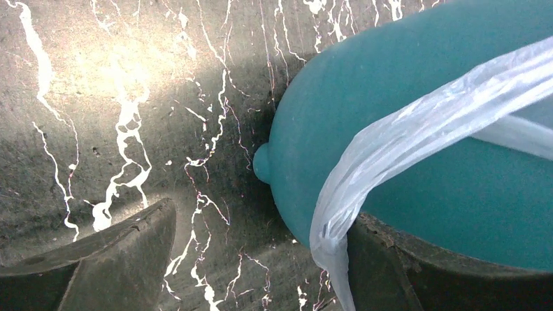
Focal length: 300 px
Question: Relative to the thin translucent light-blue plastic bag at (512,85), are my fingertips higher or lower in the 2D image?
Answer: lower

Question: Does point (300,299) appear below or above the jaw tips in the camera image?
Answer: below

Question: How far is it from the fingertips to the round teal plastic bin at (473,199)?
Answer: ~9.0 cm

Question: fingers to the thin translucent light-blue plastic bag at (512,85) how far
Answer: ~10.9 cm

